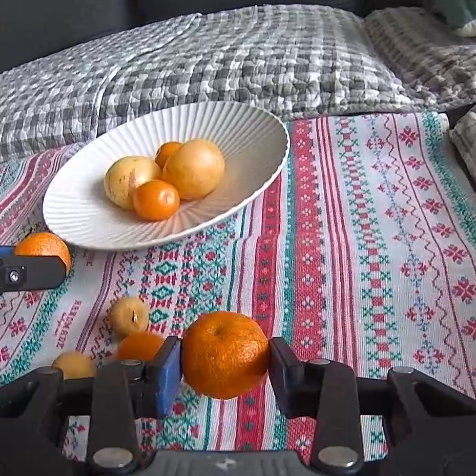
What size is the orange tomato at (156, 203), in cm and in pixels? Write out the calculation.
True size ≈ 3.0 cm
Endpoints: (156, 180), (156, 220)
Size in pixels = 220 - 180 = 40 px
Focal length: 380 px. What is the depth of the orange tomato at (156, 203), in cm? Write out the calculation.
Distance = focal length × true size / size in pixels = 380 × 3.0 / 40 = 28.5 cm
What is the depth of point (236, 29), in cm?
58.8
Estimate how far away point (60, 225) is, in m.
0.273
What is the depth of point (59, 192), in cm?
30.9
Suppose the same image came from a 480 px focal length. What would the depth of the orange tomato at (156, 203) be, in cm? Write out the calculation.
Distance = focal length × true size / size in pixels = 480 × 3.0 / 40 = 36.0 cm
